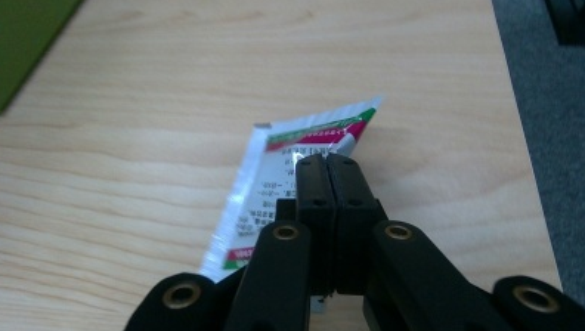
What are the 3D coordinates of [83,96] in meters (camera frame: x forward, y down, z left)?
(0.185, -0.040, 0.121)

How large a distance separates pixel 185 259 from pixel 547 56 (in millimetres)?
1160

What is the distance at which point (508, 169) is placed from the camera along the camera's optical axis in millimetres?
139

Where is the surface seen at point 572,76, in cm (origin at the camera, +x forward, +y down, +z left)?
(87.9, -24.5, -76.9)

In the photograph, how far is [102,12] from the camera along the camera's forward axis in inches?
8.82

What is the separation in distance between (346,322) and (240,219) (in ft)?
0.185

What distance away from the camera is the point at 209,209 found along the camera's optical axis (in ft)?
0.469

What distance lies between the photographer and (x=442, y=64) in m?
0.171

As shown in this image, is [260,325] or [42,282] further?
[42,282]

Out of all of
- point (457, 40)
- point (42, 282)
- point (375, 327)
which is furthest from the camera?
point (457, 40)

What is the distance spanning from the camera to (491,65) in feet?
0.551

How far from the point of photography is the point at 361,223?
0.259 feet

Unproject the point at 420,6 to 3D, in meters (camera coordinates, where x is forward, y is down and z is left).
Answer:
(0.196, -0.097, -0.078)

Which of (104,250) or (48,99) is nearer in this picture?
(104,250)

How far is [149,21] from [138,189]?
12.7 centimetres

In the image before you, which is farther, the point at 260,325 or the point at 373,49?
the point at 373,49

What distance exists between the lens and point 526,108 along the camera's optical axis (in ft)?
2.767

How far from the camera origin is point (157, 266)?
5.21 inches

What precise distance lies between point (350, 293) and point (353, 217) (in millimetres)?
21

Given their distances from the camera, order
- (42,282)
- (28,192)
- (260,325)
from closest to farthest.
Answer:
(260,325) → (42,282) → (28,192)

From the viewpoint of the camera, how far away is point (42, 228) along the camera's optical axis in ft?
0.478

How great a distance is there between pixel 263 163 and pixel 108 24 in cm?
16.5

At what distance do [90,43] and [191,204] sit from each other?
0.144 meters
